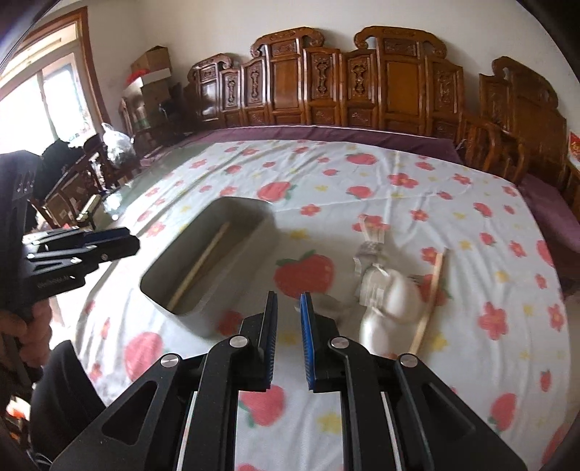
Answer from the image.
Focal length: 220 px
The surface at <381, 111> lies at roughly 38.2 inches from the camera.
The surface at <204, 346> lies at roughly 9.1 inches from the camera.
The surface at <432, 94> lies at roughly 30.5 inches from the camera.
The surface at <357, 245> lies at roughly 12.3 inches from the camera.
